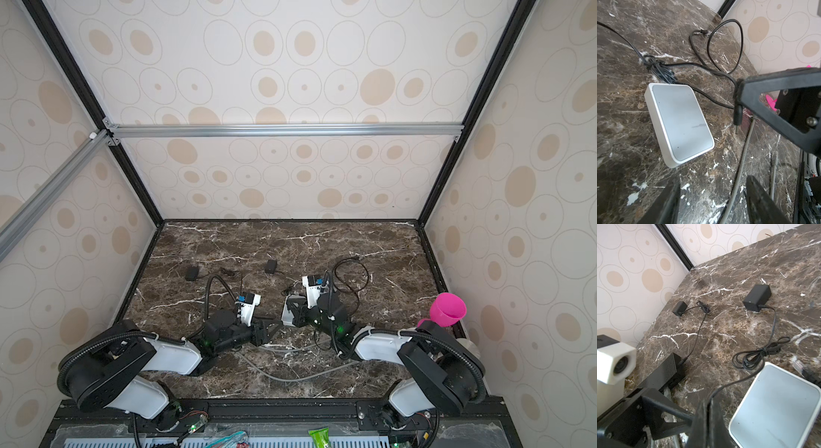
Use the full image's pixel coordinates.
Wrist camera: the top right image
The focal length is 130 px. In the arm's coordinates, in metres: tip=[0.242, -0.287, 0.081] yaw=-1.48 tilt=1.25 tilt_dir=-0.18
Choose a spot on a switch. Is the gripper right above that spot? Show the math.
Switch: at (680, 124)
Where the gripper would land: (669, 197)
Error right in the picture ≈ -0.012 m, after correcting for the viewing angle (in raw pixels, the point is right of the landing spot)
Error up in the picture ≈ 0.071 m
Picture right, in the arm's axes = (cos(yaw), sin(yaw)) = (cos(-1.48), sin(-1.48)) = (0.091, -0.996)
Picture up, in the arm's axes = (-sin(yaw), cos(yaw)) = (0.996, 0.091)
Move = error right * picture right + error up * picture up = -0.012 * (0.091, -0.996) + 0.071 * (0.996, 0.091) = (0.070, 0.018) m
Goal = tip + move = (0.242, -0.287) + (0.070, 0.018) = (0.312, -0.269) m
Length of the move = sqrt(0.070^2 + 0.018^2) = 0.072 m
Lined up (within 0.02 m)? 0.072 >= 0.02, so no
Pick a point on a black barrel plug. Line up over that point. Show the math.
Black barrel plug: at (738, 114)
Where the gripper would land: (669, 197)
Error right in the picture ≈ 0.002 m
Error up in the picture ≈ 0.042 m
Picture right, in the arm's axes = (cos(yaw), sin(yaw)) = (cos(-1.48), sin(-1.48)) = (0.091, -0.996)
Picture up, in the arm's axes = (-sin(yaw), cos(yaw)) = (0.996, 0.091)
Move = error right * picture right + error up * picture up = 0.002 * (0.091, -0.996) + 0.042 * (0.996, 0.091) = (0.042, 0.002) m
Goal = tip + move = (0.242, -0.287) + (0.042, 0.002) = (0.284, -0.285) m
Length of the move = sqrt(0.042^2 + 0.002^2) = 0.042 m
Already lined up (within 0.02 m)? 0.042 >= 0.02, so no
